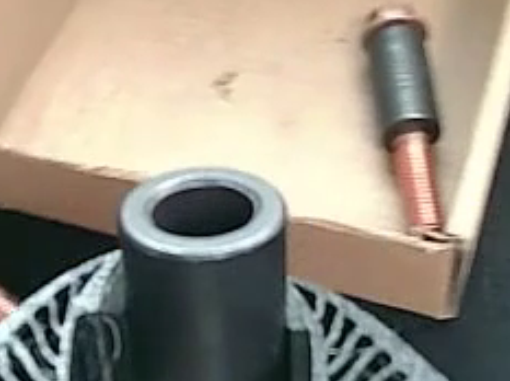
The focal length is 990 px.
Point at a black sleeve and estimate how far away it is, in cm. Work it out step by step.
Position in the image: (200, 362)
Opposite edges: (123, 332), (290, 332)
Apparent size = 290 - 123 = 167 px
Actual size ≈ 2.0 cm
Distance from the camera = focal length × actual size / apparent size = 990 × 2.0 / 167 = 11.9 cm
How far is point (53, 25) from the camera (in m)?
0.321
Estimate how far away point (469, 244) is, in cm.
22.6
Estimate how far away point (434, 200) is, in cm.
26.4
